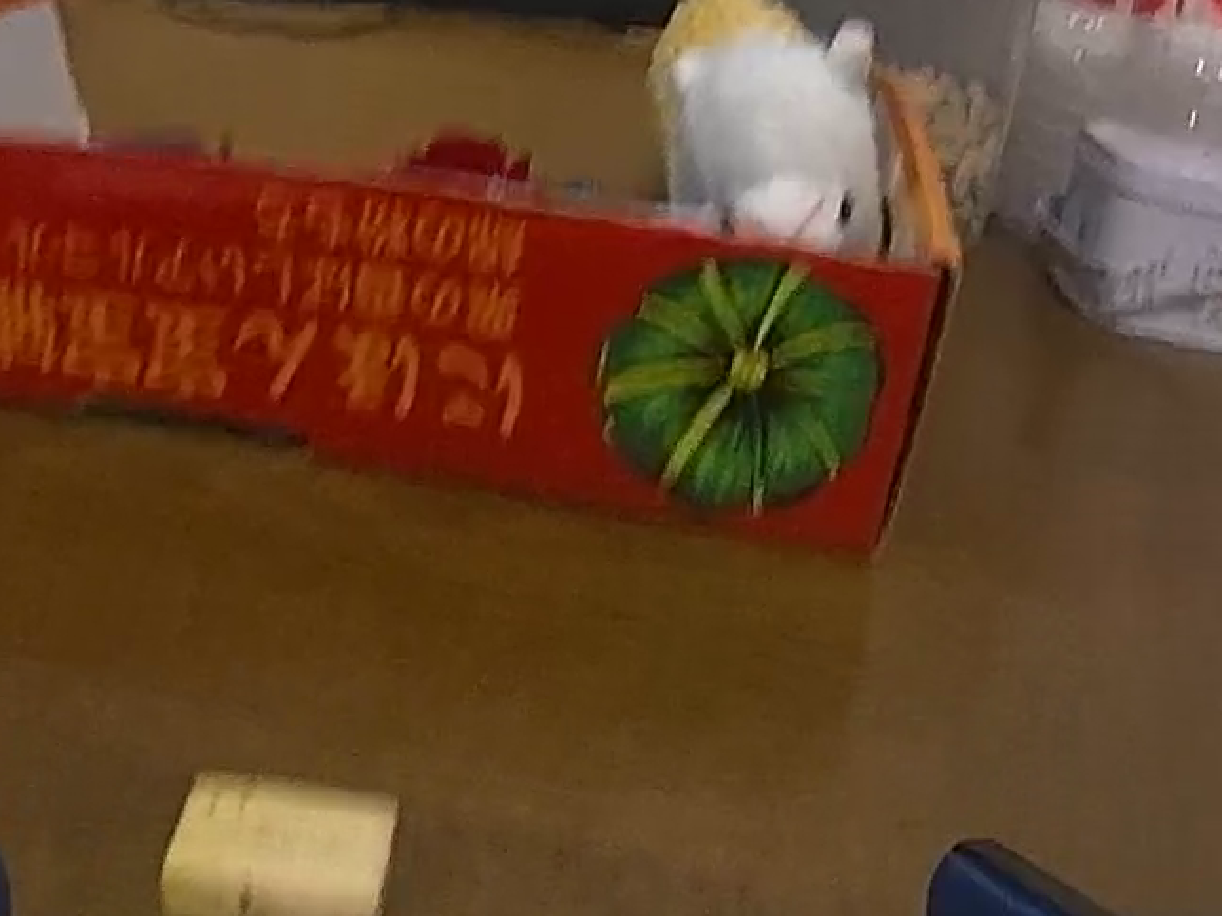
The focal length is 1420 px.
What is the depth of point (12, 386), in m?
0.334
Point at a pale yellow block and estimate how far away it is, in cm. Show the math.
Location: (263, 865)
Opposite edges: (168, 848), (384, 882)
Apparent size = √((384 - 168)² + (882 - 848)²) = 219 px
True size ≈ 3.1 cm
Distance = focal length × true size / apparent size = 1420 × 3.1 / 219 = 20.1 cm
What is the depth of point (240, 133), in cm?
52.6
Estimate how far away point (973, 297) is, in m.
0.478
